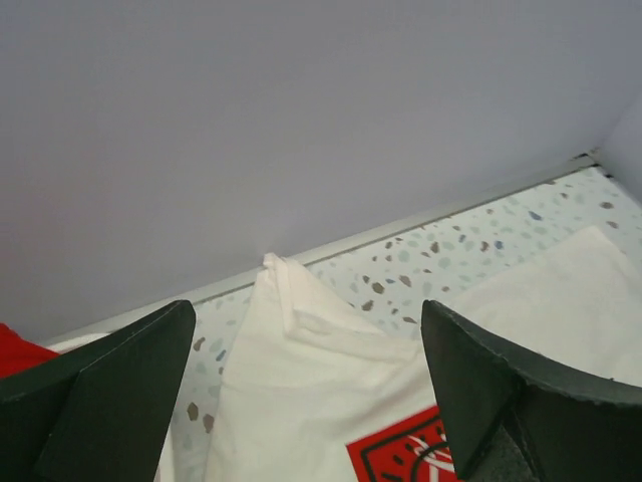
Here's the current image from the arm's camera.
* **the spot at pixel 17,251 z-depth:** 38.2 cm
* **more remote of the spot at pixel 151,222 and the spot at pixel 54,174:** the spot at pixel 151,222
* **estimated depth of the spot at pixel 390,267:** 55.6 cm
* **sensor-to-spot at pixel 312,260 distance:** 56.4 cm
* **the spot at pixel 563,283 depth:** 53.8 cm
* **the spot at pixel 308,467 camera depth:** 41.4 cm
